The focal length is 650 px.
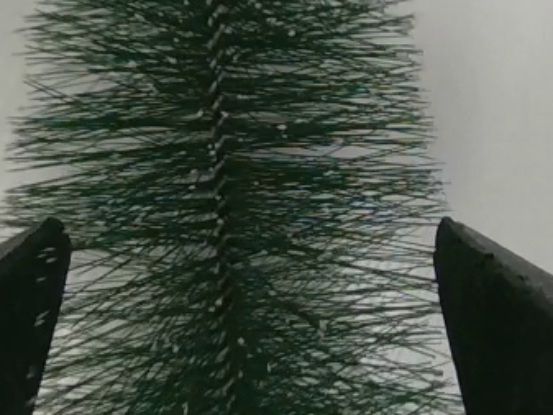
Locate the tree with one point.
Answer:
(219, 77)

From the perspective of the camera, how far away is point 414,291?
0.772 ft

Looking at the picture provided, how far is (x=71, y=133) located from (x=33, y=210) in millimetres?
29

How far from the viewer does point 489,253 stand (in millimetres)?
123

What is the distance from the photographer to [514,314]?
0.106 m

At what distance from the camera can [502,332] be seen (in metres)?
0.111

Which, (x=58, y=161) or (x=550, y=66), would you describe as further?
(x=550, y=66)

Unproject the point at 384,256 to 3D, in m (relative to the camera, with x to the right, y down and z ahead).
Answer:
(0.038, 0.017, 0.232)

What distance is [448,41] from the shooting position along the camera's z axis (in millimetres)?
228

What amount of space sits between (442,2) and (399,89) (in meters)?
0.035

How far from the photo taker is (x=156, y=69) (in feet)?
0.694

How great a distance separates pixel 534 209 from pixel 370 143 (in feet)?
0.226

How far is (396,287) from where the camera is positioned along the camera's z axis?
23.4 cm

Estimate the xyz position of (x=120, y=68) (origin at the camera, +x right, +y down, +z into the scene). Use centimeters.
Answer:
(-5.2, -4.7, 21.0)

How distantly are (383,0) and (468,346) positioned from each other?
137 millimetres

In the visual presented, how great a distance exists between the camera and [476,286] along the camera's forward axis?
0.123m
